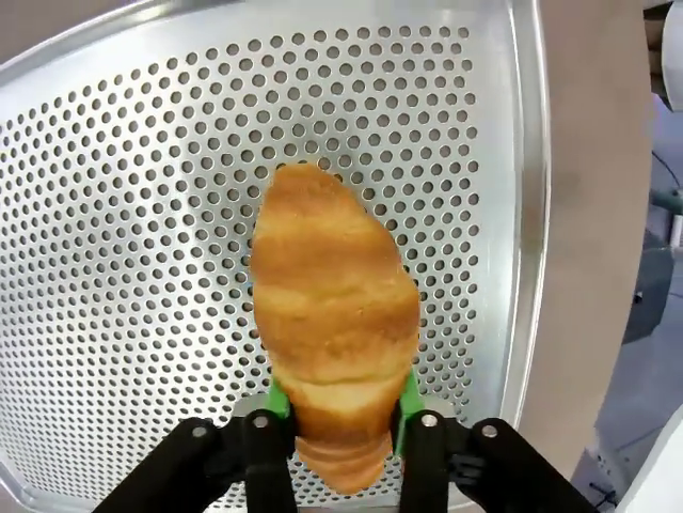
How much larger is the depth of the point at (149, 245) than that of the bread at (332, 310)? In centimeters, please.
4.5 centimeters
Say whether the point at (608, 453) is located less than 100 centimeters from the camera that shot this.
Yes
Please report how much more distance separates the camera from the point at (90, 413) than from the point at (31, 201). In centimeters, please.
4.4 centimeters
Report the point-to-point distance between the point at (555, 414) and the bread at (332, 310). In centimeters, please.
19.5 centimeters
